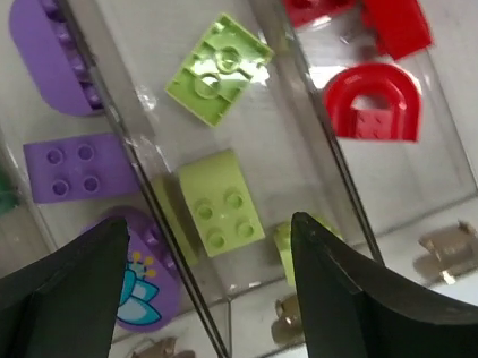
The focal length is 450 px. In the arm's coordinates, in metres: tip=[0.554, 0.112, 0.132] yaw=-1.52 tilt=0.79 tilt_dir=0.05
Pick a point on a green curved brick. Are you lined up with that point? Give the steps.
Green curved brick: at (215, 192)
Where the gripper would land if lowered straight down: (213, 192)
Offset right in the picture: about 0.001 m
Offset up in the picture: about 0.000 m
Picture right, in the arm's axes = (cos(yaw), sin(yaw)) = (cos(-1.52), sin(-1.52)) = (0.051, -0.999)
Picture up, in the arm's axes = (-sin(yaw), cos(yaw)) = (0.999, 0.051)
Move = offset right * picture right + offset up * picture up = 0.001 * (0.051, -0.999) + 0.000 * (0.999, 0.051) = (0.000, -0.001) m
Goal = tip + move = (0.554, 0.112) + (0.000, -0.001) = (0.554, 0.111) m
Distance to move = sqrt(0.000^2 + (-0.001)^2) = 0.001 m
Lined up (within 0.02 m)? 0.001 < 0.02, so yes
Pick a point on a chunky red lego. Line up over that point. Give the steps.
Chunky red lego: at (384, 83)
Where the gripper would land if lowered straight down: (213, 192)
Offset right in the picture: about 0.084 m
Offset up in the picture: about 0.053 m
Picture right, in the arm's axes = (cos(yaw), sin(yaw)) = (cos(-1.52), sin(-1.52)) = (0.051, -0.999)
Picture up, in the arm's axes = (-sin(yaw), cos(yaw)) = (0.999, 0.051)
Move = offset right * picture right + offset up * picture up = 0.084 * (0.051, -0.999) + 0.053 * (0.999, 0.051) = (0.057, -0.081) m
Goal = tip + move = (0.554, 0.112) + (0.057, -0.081) = (0.611, 0.031) m
Distance to move = sqrt(0.057^2 + (-0.081)^2) = 0.099 m
Lined up already (within 0.02 m)? 0.099 >= 0.02, so no
